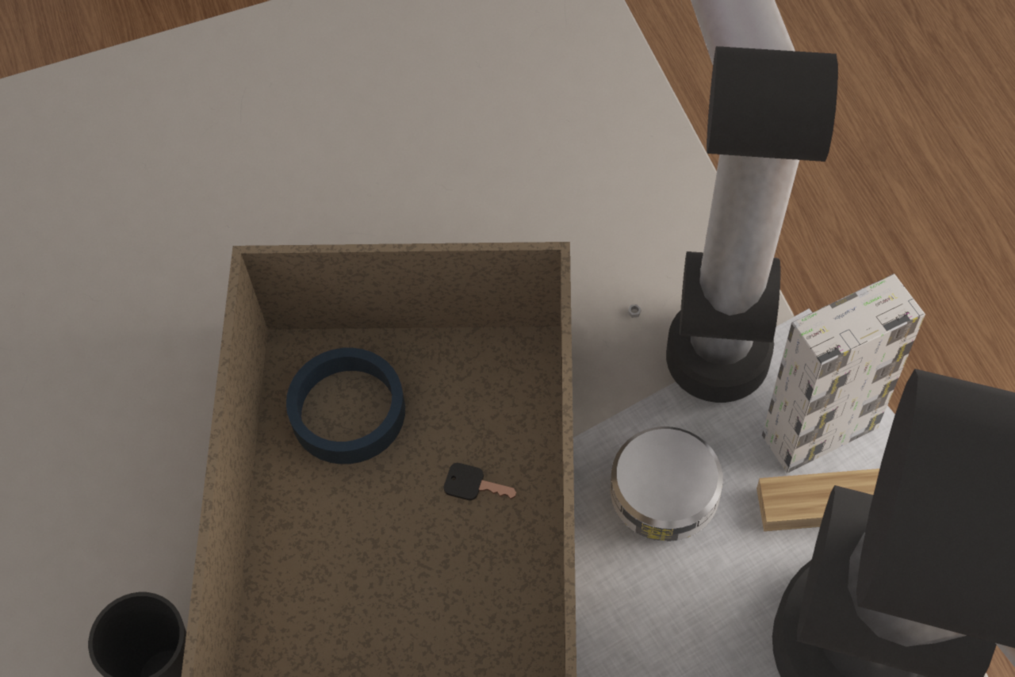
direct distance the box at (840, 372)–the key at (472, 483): 30.2 cm
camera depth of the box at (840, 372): 103.3 cm
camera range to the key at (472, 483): 115.9 cm
